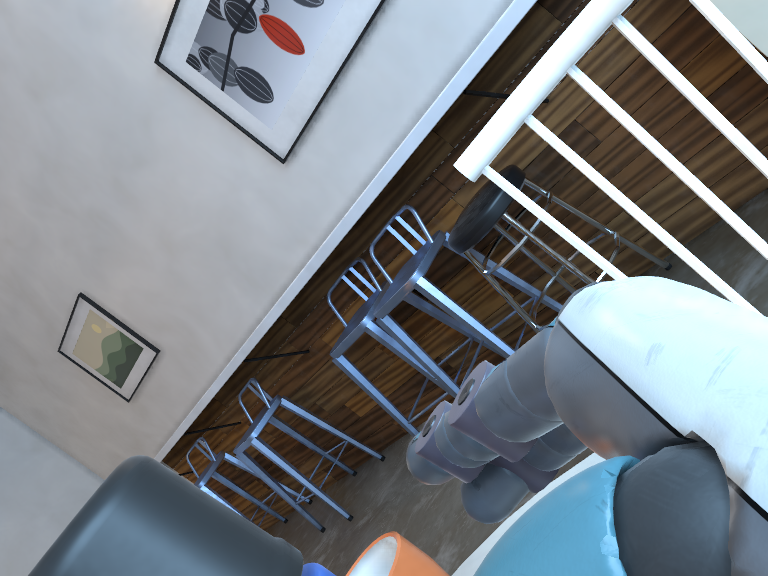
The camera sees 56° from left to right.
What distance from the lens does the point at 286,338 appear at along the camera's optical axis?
379.5cm

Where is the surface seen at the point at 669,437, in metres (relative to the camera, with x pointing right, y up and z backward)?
(0.039, -0.021, -0.100)

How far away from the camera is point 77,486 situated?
236.48 inches

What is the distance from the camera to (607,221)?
2.584 m

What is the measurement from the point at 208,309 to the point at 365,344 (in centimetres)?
95.5

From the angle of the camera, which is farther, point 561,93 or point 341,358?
point 341,358

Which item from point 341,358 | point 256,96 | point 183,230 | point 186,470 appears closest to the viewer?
point 256,96

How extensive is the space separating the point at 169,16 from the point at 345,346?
147.1 centimetres

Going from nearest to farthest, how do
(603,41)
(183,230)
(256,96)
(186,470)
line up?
(603,41)
(256,96)
(183,230)
(186,470)

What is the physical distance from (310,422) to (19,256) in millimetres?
2032

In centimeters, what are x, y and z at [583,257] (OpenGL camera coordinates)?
(75.1, 11.5, -272.3)

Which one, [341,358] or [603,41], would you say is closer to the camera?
[603,41]

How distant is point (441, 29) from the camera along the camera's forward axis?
2390 mm

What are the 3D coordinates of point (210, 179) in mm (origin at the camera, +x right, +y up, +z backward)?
(-788, 493, -3284)

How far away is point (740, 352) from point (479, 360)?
3.252m

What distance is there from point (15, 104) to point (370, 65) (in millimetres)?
1960

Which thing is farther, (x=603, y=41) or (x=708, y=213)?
(x=708, y=213)

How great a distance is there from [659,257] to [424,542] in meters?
1.353

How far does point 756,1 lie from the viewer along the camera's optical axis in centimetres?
151.0

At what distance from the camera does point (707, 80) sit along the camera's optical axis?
2.144 m

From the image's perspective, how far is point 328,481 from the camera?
4.580 metres

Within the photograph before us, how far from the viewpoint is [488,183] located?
242.8 centimetres

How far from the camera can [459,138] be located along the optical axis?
2.609m
